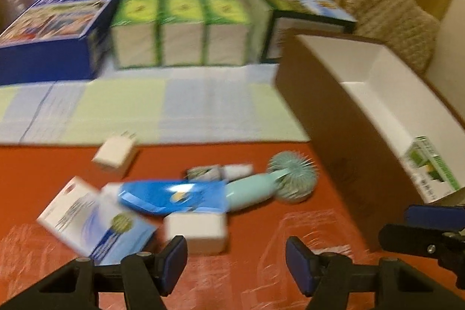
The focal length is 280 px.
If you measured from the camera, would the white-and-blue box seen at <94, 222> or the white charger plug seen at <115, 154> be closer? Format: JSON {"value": "white-and-blue box"}
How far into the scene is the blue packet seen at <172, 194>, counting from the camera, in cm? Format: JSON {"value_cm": 30}
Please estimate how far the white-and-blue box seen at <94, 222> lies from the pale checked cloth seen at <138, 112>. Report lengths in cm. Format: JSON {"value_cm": 21}
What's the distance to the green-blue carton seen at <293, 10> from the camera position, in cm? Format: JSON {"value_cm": 44}
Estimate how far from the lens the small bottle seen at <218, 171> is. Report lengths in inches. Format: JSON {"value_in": 13}
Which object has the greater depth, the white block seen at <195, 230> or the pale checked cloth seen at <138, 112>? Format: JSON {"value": "pale checked cloth"}
